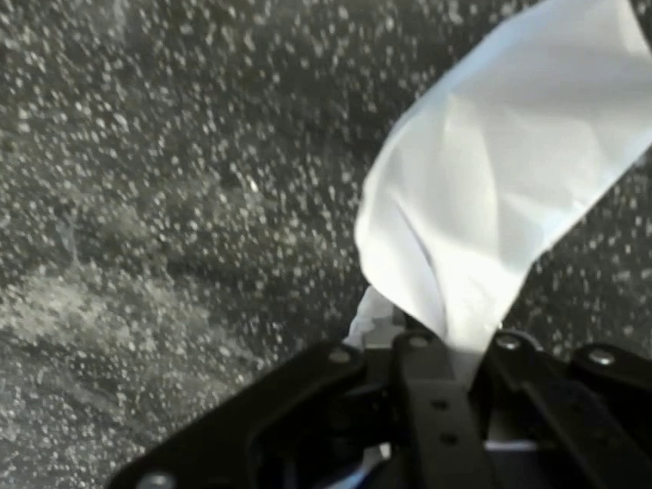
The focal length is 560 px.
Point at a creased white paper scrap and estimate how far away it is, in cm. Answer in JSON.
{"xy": [510, 160], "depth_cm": 13.1}
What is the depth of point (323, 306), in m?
0.184
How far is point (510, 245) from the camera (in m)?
0.133
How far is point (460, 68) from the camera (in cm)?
13.6
